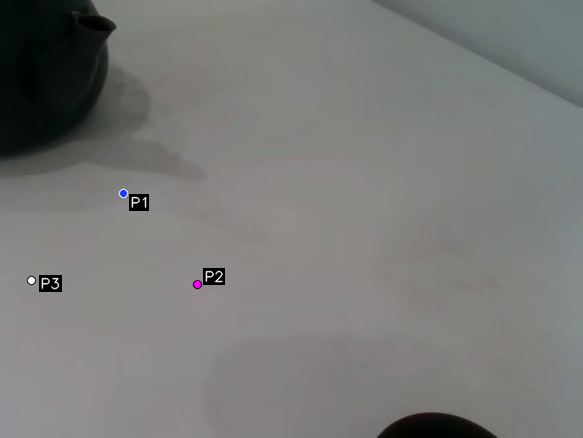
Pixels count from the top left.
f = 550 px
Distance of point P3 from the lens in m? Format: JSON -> {"answer_m": 0.252}
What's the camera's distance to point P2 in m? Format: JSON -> {"answer_m": 0.254}
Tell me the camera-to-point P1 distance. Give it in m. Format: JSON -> {"answer_m": 0.297}
